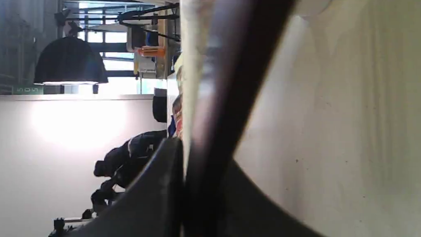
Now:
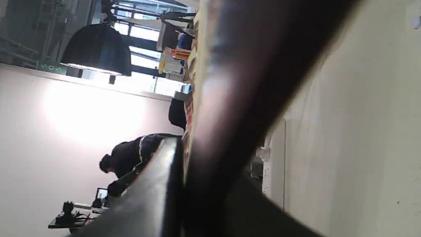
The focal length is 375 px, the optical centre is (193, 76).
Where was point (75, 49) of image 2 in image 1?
[46, 67]
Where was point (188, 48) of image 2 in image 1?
[156, 44]
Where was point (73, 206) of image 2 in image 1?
[64, 222]
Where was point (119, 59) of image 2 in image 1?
[92, 67]
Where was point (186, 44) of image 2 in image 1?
[153, 41]
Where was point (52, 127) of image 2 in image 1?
[40, 148]
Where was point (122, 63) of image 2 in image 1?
[96, 70]
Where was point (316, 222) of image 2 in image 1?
hidden
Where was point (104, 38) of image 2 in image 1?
[73, 50]
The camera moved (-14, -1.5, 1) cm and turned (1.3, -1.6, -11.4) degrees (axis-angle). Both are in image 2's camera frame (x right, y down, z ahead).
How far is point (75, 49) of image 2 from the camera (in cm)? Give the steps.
Same point in image 1: (46, 67)
Lens distortion: small
With the camera's turn undone = (46, 67) rotated by (-1.3, 1.6, 11.4) degrees = (62, 48)
Parallax in x = 62 - 75 = -13 px
Pixels from centre = 62 - 193 = -131 px
Depth = (focal length * move right - pixels from centre * move ahead) / parallax = (375 * (-14) - (-131) * 1) / (-13) = (-5250 - (-131)) / (-13) = -5119 / (-13) = 393.8 cm
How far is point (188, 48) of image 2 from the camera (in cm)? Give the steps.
Same point in image 1: (156, 44)
Lens distortion: small
With the camera's turn undone = (156, 44) rotated by (-1.3, 1.6, 11.4) degrees = (173, 47)
Parallax in x = 173 - 188 = -15 px
Pixels from centre = 173 - 193 = -20 px
Depth = (focal length * move right - pixels from centre * move ahead) / parallax = (375 * (-14) - (-20) * 1) / (-15) = (-5250 - (-20)) / (-15) = -5230 / (-15) = 348.7 cm
